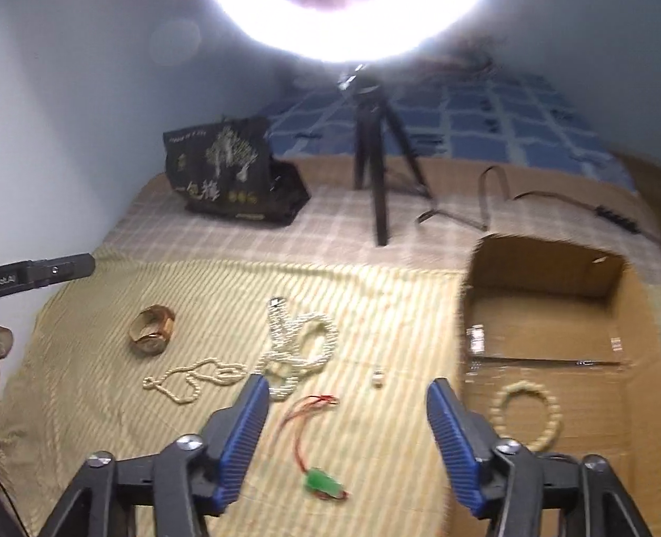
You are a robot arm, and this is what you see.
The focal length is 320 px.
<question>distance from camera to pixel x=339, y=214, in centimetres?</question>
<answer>43 cm.</answer>
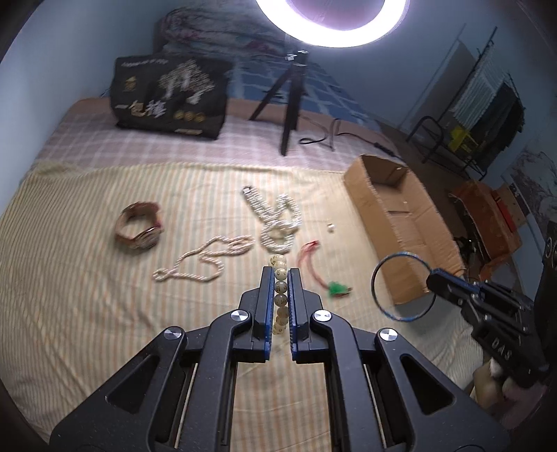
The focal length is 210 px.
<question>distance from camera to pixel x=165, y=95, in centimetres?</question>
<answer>29 cm.</answer>
